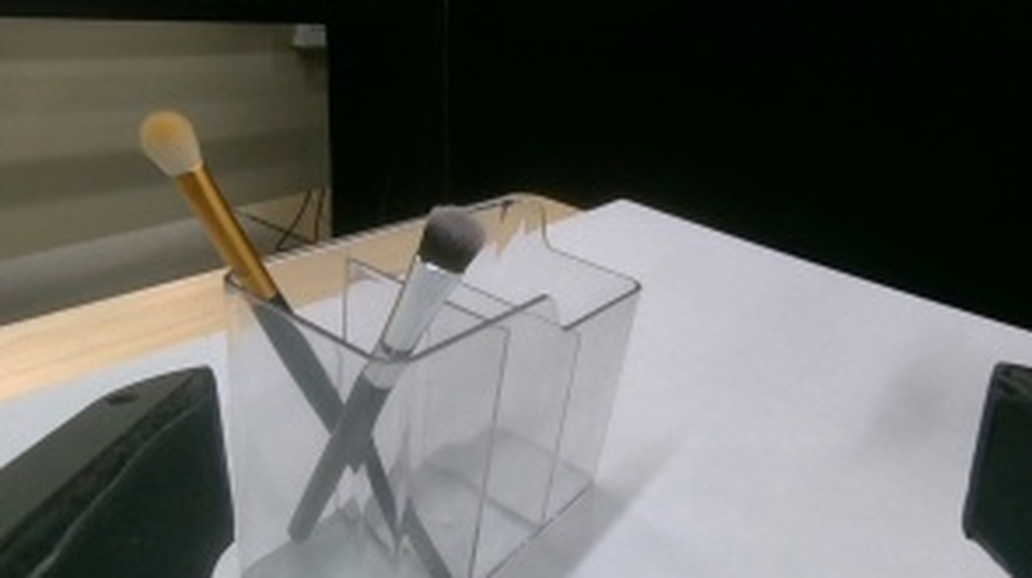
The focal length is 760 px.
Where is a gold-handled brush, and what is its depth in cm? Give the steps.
Location: (211, 215)
Opposite edges: (154, 112), (249, 288)
Size in the image = sqrt((249 - 154)^2 + (288 - 112)^2) = 200 px
Actual size: about 4.4 cm
Distance from the camera = focal length * actual size / size in the image = 760 * 4.4 / 200 = 16.7 cm
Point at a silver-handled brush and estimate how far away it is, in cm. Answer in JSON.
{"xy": [414, 303], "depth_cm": 15.2}
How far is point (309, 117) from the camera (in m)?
1.773
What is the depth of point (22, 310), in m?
1.580
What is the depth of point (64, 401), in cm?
29.9
